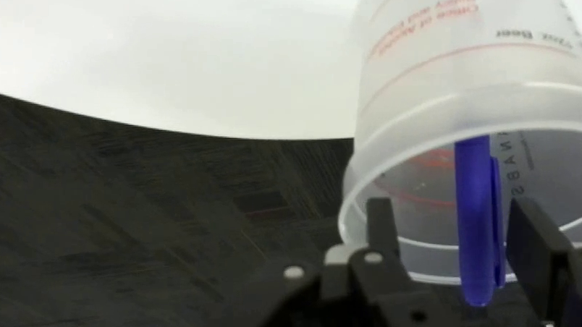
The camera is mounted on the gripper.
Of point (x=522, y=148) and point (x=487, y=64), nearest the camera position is point (x=487, y=64).
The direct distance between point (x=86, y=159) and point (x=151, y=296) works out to 1.1m.
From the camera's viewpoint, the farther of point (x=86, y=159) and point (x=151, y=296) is point (x=151, y=296).
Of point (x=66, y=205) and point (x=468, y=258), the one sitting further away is point (x=66, y=205).
